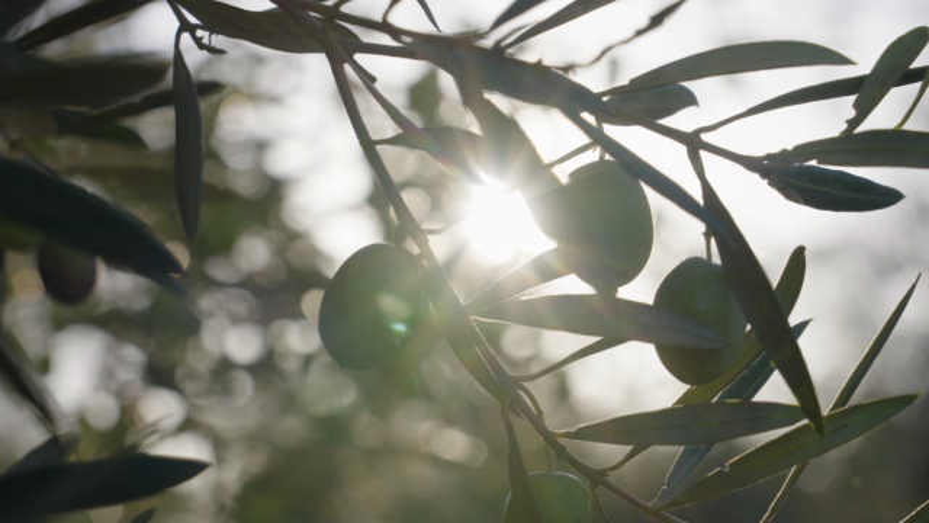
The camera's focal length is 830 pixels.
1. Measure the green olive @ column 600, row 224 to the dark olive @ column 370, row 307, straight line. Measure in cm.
Straight line: 4.8 centimetres.
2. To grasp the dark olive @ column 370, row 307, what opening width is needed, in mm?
Just about 19 millimetres.
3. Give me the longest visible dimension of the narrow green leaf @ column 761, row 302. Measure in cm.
4.9 centimetres, roughly.
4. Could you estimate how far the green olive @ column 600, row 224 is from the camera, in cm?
Its depth is about 14.6 centimetres.
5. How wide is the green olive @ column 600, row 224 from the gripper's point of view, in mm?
Roughly 18 millimetres.
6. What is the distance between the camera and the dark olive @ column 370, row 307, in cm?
Looks like 16.4 centimetres.
